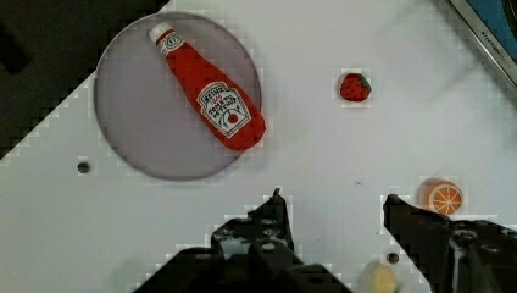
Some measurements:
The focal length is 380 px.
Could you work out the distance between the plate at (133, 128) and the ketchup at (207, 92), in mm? 134 mm
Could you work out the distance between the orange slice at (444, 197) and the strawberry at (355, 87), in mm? 210 mm
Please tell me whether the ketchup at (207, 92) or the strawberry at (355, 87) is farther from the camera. the strawberry
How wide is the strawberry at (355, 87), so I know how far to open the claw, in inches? 1.7 in
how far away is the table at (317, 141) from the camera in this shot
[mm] 560 mm
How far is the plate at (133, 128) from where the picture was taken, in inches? 20.9 in
